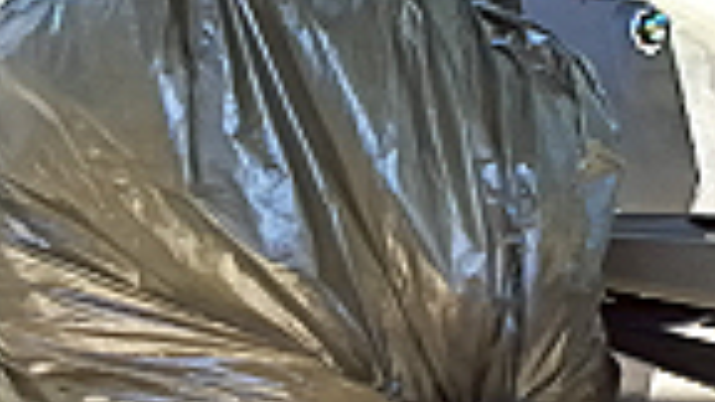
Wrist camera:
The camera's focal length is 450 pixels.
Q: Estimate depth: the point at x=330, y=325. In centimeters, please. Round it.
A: Roughly 13 centimeters.
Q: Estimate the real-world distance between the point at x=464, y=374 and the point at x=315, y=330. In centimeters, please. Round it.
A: I'd say 4 centimeters.
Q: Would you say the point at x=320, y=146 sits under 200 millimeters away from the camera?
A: Yes.
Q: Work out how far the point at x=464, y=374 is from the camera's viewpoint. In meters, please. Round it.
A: About 0.13 meters.
